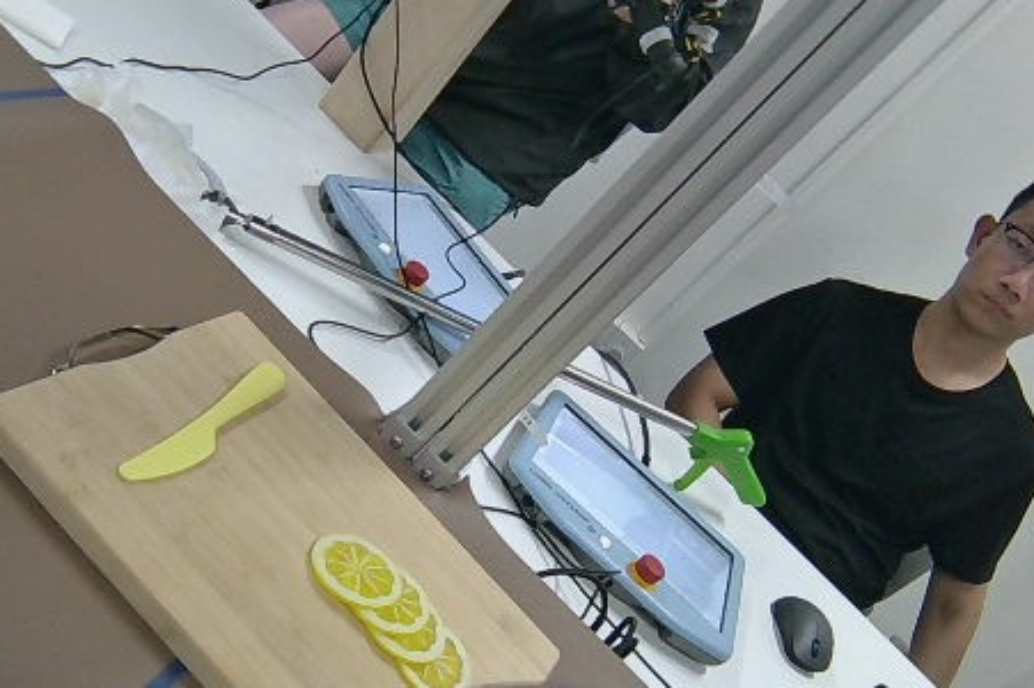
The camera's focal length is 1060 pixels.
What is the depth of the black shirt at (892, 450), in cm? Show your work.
Actual size ≈ 49.6 cm
Edges: (819, 285), (947, 572)
Size in the image = √((947 - 819)² + (572 - 285)²) = 314 px
Distance = focal length · actual size / size in the image = 1060 · 49.6 / 314 = 167.4 cm
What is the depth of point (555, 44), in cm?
156.8
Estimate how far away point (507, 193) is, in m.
1.713
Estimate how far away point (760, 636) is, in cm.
119.7
